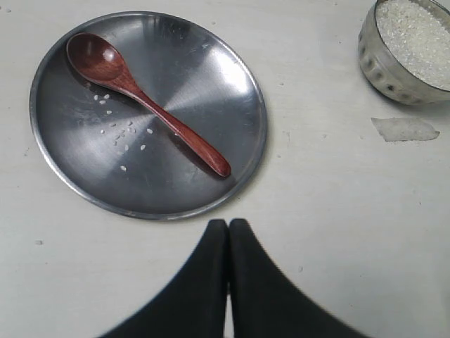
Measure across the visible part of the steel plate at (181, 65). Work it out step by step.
Physical size ≈ 19.8 cm
Edges: (31, 115), (266, 115)
Size in pixels = 266 - 31 = 235 px
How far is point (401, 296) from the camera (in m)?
0.308
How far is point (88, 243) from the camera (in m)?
0.254
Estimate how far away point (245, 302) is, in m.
0.069
